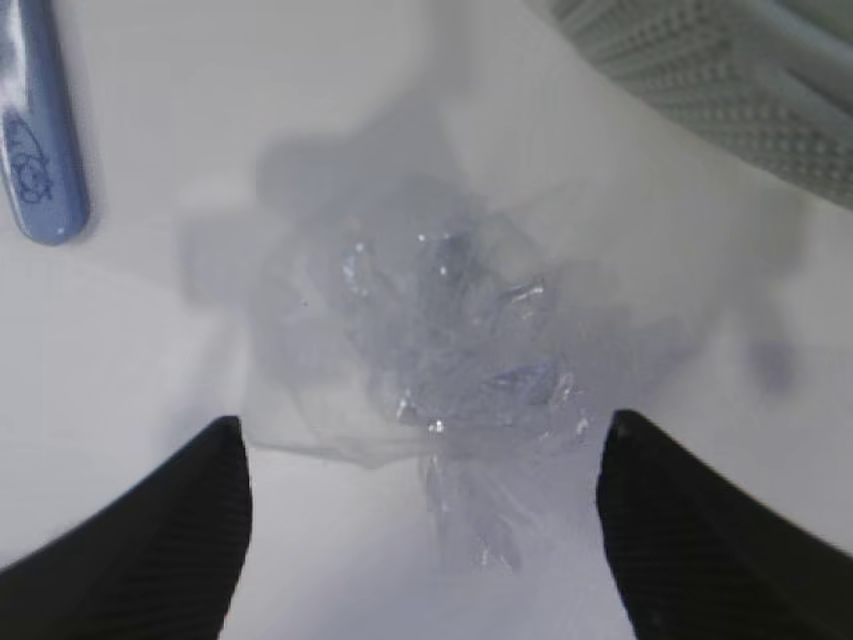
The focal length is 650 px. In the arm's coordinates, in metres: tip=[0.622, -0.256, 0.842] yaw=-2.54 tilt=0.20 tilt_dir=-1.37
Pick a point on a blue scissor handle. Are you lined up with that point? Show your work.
Blue scissor handle: at (33, 120)
Where the gripper would land: (404, 349)
Offset right in the picture ≈ -0.082 m
Offset up in the picture ≈ 0.057 m
Picture right, in the arm's axes = (cos(yaw), sin(yaw)) = (cos(-2.54), sin(-2.54)) = (-0.824, -0.566)
Picture up, in the arm's axes = (-sin(yaw), cos(yaw)) = (0.566, -0.824)
Move = offset right · picture right + offset up · picture up = -0.082 · (-0.824, -0.566) + 0.057 · (0.566, -0.824) = (0.100, -0.001) m
New position = tip + move = (0.622, -0.256) + (0.100, -0.001) = (0.722, -0.257) m
Distance to move = √(0.100² + (-0.001)²) = 0.100 m
Lined up (within 0.02 m)? 0.100 ≥ 0.02, so no
